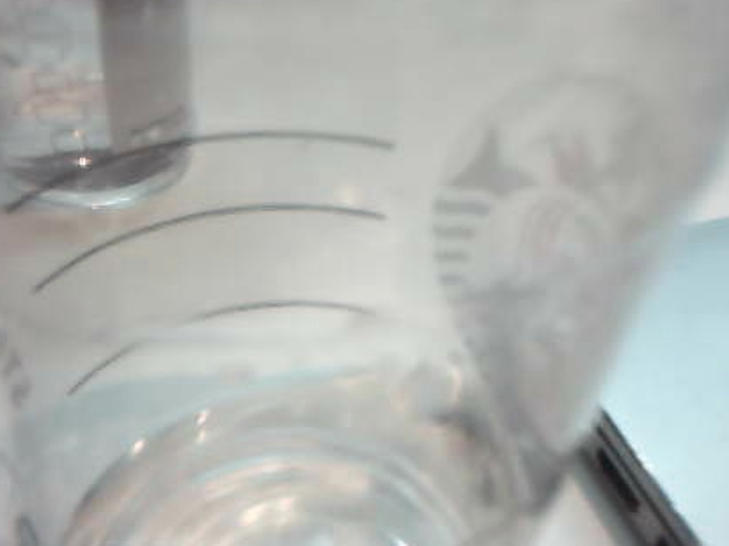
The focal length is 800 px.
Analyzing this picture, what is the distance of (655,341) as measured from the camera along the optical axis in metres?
0.184

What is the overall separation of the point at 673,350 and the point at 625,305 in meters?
0.021

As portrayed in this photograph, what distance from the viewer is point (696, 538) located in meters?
0.144

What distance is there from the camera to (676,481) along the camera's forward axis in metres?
0.153

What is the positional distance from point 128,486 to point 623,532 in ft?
0.346

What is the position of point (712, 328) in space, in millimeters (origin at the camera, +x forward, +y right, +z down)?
(188, 83, 13)

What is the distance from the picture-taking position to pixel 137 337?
0.690 feet

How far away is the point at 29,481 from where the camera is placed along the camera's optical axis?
6.91 inches

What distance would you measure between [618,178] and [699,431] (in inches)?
5.51

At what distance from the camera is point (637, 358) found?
179 millimetres

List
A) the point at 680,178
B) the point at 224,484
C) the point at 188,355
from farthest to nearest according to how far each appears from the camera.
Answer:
the point at 680,178
the point at 188,355
the point at 224,484

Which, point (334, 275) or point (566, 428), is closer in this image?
point (566, 428)

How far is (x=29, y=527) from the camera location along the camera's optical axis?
0.167 meters

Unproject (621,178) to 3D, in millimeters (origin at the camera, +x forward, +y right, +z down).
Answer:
(284, 92, -34)

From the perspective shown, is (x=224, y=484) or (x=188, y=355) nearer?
(x=224, y=484)

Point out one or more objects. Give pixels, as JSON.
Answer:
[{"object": "cup", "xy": [316, 318]}]

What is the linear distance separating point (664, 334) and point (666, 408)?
0.080ft

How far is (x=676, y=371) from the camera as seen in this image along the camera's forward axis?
0.177 meters
